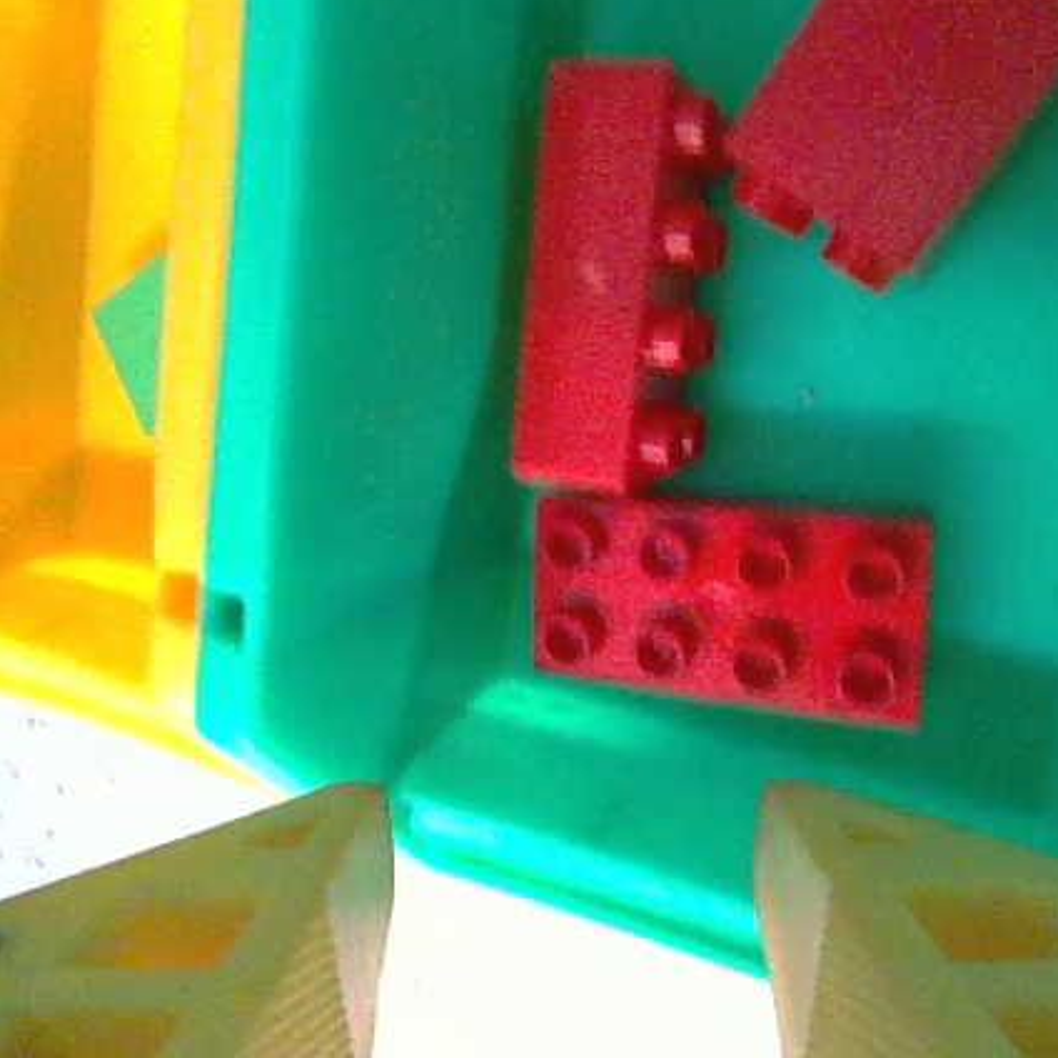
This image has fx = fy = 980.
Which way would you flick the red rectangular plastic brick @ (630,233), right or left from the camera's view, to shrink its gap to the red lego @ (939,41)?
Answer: right
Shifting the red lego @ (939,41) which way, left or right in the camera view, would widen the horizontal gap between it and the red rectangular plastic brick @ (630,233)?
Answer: right
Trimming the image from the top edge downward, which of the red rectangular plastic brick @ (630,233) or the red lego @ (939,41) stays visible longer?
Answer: the red rectangular plastic brick
